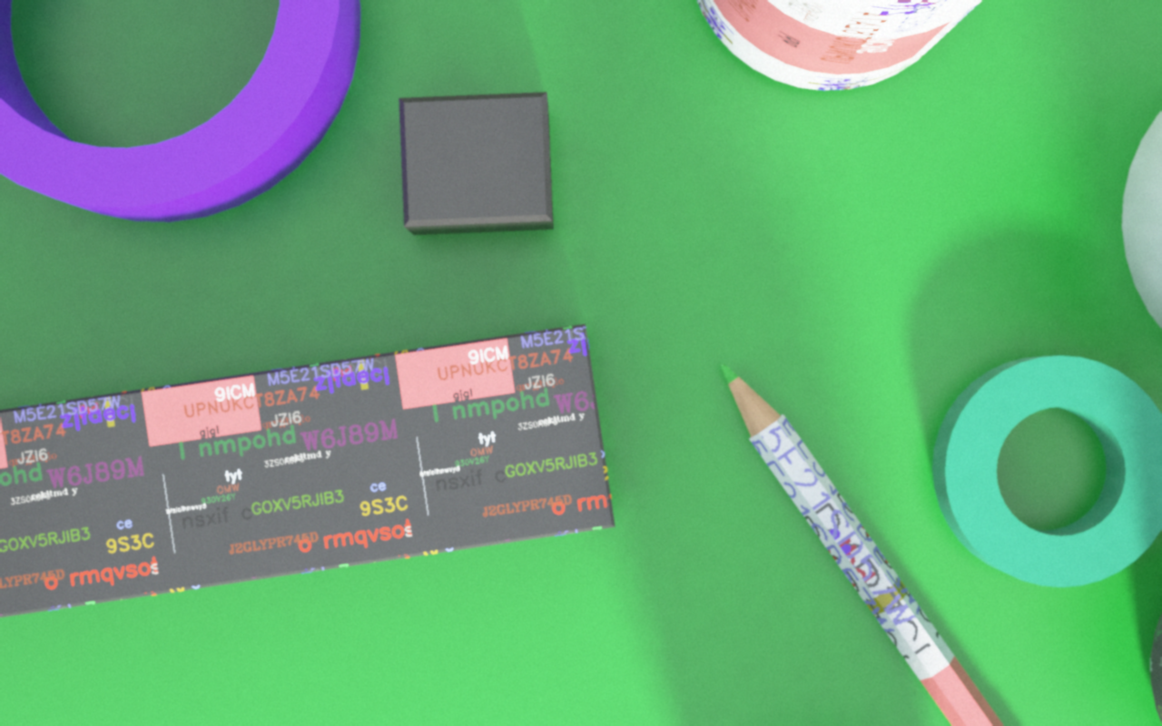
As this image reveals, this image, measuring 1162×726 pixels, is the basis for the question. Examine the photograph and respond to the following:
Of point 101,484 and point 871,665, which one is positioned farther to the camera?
point 871,665

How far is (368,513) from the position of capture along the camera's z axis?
1.644ft

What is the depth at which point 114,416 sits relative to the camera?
0.501 meters

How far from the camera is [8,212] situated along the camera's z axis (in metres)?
0.540

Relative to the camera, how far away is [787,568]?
54.0 centimetres

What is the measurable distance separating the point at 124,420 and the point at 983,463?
209 millimetres

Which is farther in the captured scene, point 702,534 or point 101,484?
point 702,534

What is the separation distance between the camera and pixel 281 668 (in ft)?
1.769

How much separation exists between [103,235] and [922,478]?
0.718 feet

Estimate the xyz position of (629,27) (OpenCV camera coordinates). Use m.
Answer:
(0.012, -0.086, 0.540)

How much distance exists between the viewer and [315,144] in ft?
1.761

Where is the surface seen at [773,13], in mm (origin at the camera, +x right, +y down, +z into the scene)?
(42, -76, 461)

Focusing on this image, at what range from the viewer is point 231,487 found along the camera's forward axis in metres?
0.501

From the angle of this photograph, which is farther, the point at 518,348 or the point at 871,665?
the point at 871,665

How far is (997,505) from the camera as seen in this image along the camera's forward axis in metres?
0.521

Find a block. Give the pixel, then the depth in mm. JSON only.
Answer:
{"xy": [476, 163], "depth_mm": 506}

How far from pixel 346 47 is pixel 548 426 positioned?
106mm

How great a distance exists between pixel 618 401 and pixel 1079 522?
12.1 cm
